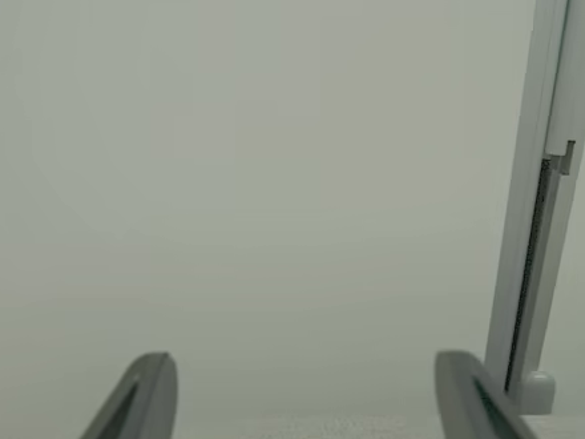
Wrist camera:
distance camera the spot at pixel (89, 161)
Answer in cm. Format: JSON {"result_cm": 67.4}
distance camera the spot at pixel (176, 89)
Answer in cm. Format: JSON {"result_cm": 65.6}
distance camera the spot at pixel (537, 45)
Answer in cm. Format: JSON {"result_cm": 64.6}
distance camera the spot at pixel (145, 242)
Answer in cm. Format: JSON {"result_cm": 69.7}
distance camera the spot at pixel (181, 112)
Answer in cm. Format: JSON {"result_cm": 66.2}
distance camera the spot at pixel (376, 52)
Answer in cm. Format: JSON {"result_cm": 64.7}
